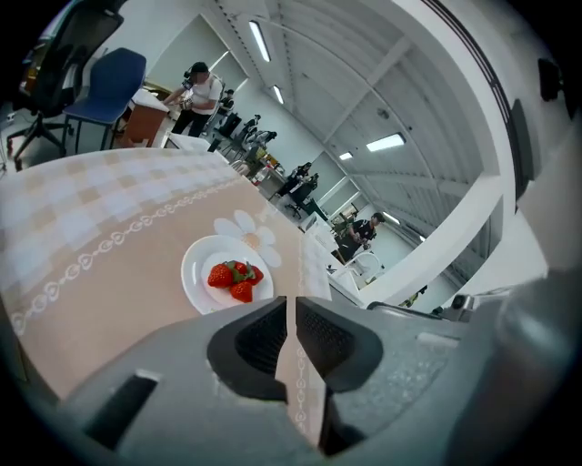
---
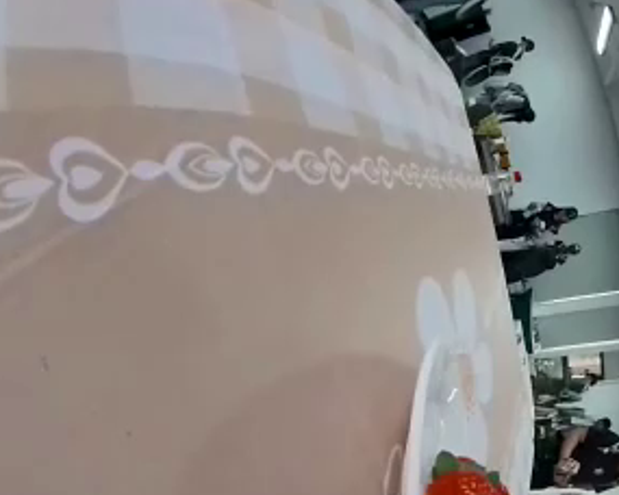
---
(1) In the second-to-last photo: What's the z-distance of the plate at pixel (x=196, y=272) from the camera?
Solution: 0.17 metres.
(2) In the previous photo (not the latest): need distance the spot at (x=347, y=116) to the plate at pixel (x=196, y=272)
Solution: 3.72 metres.
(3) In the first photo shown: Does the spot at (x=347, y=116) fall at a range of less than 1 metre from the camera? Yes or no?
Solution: No.
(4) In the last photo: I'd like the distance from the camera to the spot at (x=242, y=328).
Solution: 0.09 metres.
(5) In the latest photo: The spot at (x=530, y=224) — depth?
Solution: 3.16 metres.
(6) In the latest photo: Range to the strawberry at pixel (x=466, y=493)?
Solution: 0.10 metres.
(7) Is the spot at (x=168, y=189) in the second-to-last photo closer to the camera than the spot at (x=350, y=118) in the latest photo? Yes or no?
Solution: No.
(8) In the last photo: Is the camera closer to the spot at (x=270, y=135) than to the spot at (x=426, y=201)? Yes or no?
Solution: Yes.
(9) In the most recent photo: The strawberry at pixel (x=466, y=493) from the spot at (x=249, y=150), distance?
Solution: 0.16 metres.
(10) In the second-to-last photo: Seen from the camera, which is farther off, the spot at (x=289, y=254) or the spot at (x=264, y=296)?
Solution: The spot at (x=289, y=254).
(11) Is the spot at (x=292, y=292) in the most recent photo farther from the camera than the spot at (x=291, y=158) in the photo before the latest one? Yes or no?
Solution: No.
